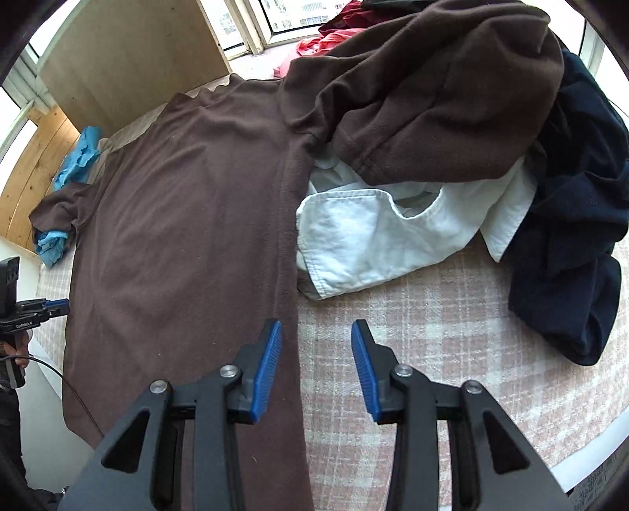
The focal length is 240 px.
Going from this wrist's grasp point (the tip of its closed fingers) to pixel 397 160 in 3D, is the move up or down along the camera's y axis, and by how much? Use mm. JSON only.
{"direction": "up", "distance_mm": 93}

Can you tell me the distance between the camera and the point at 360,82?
4.99 inches

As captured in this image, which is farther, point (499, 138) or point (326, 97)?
point (326, 97)

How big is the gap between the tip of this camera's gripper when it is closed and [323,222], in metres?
0.063

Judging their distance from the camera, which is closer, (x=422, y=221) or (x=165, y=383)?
(x=165, y=383)

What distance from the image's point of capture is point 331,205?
142 mm

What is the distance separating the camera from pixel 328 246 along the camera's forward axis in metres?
0.145

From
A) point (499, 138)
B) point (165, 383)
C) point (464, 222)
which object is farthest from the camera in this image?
point (464, 222)

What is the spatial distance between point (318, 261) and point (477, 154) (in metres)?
0.112

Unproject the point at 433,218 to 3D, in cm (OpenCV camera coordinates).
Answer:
(6.6, -2.4, 12.2)

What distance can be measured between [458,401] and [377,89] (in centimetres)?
17.0

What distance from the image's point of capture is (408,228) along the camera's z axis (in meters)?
0.131

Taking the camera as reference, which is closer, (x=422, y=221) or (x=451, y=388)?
(x=451, y=388)

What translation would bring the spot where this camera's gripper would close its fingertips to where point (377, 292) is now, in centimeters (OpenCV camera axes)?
(4.1, -1.7, 2.7)

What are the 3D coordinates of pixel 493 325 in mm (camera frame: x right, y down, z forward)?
(121, 43, 128)

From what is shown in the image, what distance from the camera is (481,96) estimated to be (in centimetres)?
8.1

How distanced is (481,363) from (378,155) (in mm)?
148

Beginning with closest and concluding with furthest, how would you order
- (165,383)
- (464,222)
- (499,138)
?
(165,383), (499,138), (464,222)

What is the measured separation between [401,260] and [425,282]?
0.025 m

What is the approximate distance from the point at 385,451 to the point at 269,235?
187 millimetres

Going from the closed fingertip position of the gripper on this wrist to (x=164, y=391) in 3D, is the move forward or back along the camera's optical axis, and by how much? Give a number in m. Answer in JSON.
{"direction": "back", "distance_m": 0.069}

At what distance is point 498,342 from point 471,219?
3.39 inches

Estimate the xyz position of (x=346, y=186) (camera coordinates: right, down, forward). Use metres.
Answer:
(0.021, -0.051, 0.155)

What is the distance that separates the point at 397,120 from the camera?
0.377ft

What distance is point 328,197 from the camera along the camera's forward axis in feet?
0.466

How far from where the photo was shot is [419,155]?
0.112m

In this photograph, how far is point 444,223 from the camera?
12.3 centimetres
